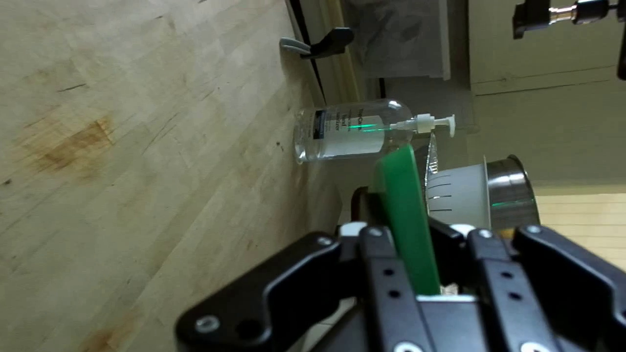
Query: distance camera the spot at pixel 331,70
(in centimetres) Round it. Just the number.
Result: 106
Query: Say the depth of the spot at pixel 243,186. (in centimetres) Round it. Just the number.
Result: 47
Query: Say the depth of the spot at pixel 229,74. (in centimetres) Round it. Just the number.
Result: 45
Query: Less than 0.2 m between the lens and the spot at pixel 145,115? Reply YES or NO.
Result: NO
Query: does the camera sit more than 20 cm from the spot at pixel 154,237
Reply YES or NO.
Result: YES
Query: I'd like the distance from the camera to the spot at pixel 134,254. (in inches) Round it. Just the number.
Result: 12
